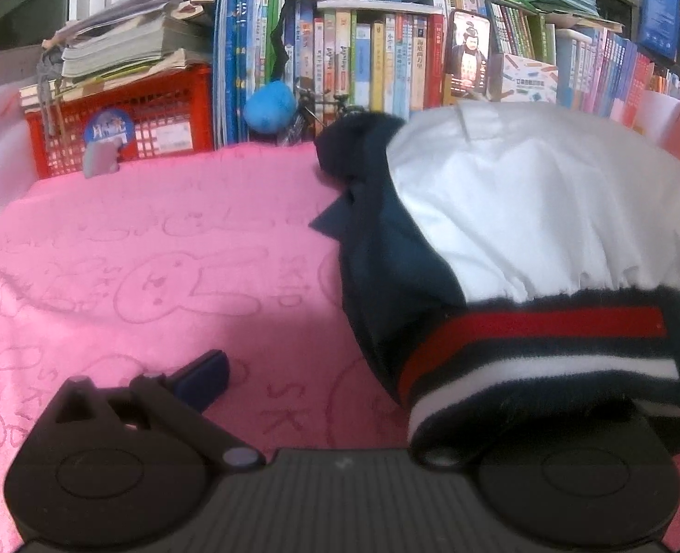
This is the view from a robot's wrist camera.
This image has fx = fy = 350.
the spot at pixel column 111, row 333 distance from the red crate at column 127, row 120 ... 43.1 cm.
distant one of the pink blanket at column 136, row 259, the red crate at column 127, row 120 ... The red crate.
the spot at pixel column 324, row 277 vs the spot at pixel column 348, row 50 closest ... The spot at pixel column 324, row 277.
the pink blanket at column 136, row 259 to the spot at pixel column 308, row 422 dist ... 18.3 cm.
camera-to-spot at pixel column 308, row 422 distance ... 12.8 cm.
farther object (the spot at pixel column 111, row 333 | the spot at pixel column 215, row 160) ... The spot at pixel column 215, row 160.
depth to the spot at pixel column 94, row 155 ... 42.2 cm.
